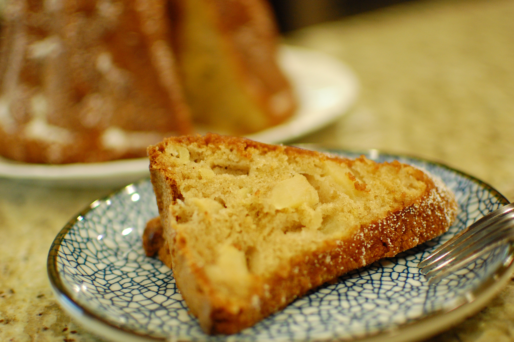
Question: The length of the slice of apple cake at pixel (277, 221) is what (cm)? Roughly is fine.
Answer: I'd guess 11 cm.

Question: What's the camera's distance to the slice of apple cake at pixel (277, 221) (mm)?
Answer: 213 mm, roughly.

